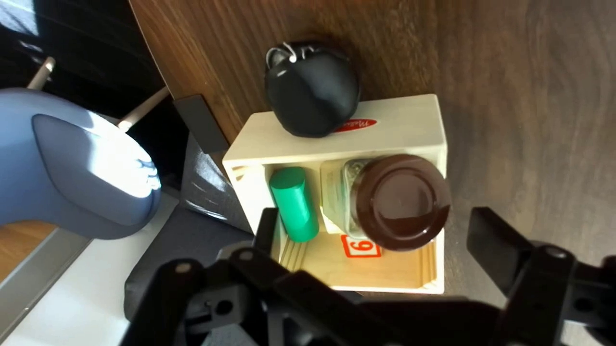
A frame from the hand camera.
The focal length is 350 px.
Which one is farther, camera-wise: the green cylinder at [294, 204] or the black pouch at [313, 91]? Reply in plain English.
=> Looking at the green cylinder at [294, 204] and the black pouch at [313, 91], the one further back is the green cylinder.
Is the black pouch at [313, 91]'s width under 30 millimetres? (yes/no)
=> no
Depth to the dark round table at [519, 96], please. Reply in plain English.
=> Relative to the camera, the dark round table at [519, 96] sits at a depth of 22.3 centimetres.
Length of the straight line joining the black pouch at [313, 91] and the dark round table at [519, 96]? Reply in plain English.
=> The actual distance between the black pouch at [313, 91] and the dark round table at [519, 96] is close to 13.5 centimetres.
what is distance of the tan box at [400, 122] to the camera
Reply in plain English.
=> The camera sees the tan box at [400, 122] at a depth of 21.0 centimetres.
